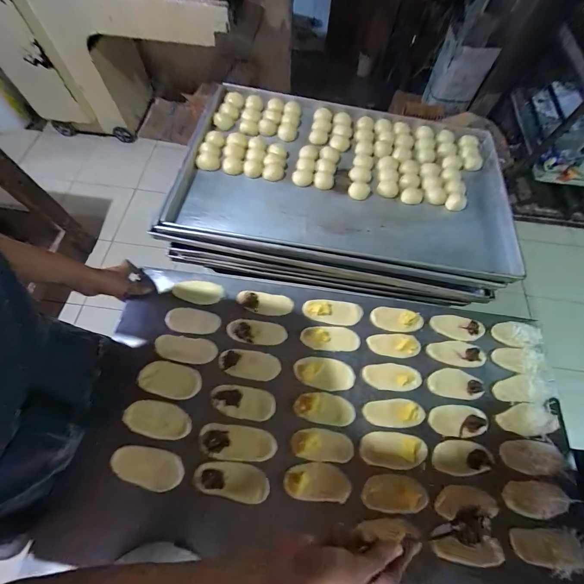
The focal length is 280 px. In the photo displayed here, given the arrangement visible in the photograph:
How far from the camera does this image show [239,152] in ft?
2.139

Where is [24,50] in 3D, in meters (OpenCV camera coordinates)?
(-1.184, -1.071, 1.233)

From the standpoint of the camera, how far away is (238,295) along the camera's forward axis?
1.965 feet

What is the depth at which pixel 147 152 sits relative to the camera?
173.7 cm

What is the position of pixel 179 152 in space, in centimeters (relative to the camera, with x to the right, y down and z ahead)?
(-70.4, -87.2, 174.4)

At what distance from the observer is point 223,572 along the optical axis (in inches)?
11.04

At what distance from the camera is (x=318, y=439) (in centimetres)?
49.8

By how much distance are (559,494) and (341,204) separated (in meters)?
0.661

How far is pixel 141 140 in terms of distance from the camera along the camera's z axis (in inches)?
67.45

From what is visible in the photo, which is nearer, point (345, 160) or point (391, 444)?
point (391, 444)

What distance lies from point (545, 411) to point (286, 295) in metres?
0.544

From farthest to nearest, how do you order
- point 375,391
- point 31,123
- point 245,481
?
point 31,123, point 375,391, point 245,481

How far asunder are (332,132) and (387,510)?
2.661 feet

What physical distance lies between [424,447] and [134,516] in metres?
0.501

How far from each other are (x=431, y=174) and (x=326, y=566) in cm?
74.8

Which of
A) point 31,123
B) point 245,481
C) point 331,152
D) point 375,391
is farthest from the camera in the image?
point 31,123

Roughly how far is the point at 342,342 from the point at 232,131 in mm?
566

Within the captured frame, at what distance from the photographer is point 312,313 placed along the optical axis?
1.941 ft

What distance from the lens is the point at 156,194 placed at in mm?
1715

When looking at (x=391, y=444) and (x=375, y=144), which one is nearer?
(x=391, y=444)

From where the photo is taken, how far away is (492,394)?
0.541m

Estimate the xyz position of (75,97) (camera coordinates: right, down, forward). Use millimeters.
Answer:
(-1122, -1008, 1444)
